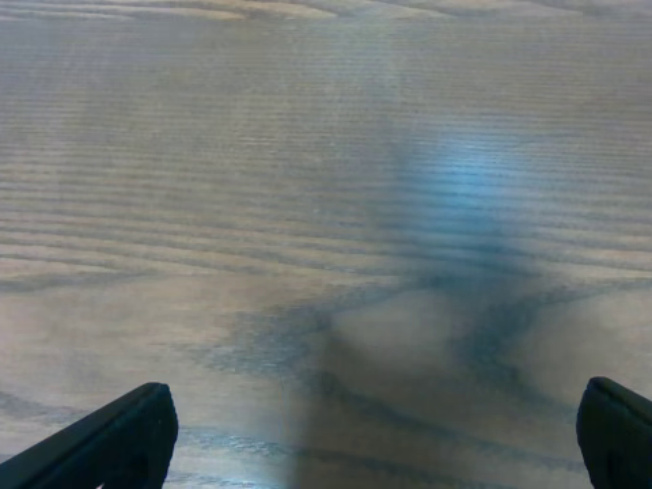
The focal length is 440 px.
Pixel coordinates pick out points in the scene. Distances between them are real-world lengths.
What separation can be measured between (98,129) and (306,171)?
0.13 metres

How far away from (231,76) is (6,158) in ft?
0.44

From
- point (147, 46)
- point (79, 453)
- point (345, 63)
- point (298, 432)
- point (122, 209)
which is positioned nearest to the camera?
point (79, 453)

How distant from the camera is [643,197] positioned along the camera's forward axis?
8.25 inches

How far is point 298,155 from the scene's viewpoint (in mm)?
245

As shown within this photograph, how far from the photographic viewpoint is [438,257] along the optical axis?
0.690ft

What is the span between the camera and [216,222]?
23.3 centimetres

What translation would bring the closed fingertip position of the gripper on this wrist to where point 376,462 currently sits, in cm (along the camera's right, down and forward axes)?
(1.2, 5.5, 8.2)

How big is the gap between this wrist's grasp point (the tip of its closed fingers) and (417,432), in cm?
10.0

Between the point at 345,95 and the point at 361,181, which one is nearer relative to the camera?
the point at 361,181

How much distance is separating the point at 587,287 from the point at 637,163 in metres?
0.08

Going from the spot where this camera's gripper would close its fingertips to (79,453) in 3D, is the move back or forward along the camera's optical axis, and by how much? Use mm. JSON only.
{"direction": "back", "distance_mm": 22}

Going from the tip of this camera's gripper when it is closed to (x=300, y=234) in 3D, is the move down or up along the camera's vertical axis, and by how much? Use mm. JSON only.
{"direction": "up", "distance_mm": 39}

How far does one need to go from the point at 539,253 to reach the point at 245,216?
0.15 meters

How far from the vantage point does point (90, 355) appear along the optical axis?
21.1 centimetres

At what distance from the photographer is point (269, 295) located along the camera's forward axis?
213 mm

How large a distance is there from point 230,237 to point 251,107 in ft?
0.28

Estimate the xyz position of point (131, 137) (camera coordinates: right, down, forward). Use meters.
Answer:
(-0.111, -0.061, 0.263)

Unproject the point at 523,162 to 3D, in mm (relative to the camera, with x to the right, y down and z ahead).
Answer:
(106, -44, 226)

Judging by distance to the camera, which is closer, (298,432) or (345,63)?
(298,432)

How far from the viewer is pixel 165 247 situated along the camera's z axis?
0.756 feet

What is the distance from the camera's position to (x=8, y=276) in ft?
0.77

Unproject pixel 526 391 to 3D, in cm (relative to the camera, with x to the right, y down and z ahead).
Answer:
(8.5, 6.3, 18.0)

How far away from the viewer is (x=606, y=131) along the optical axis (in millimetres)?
229

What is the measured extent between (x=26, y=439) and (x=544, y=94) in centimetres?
30.8

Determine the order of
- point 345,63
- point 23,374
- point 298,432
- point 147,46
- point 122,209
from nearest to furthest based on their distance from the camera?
point 298,432, point 23,374, point 122,209, point 345,63, point 147,46
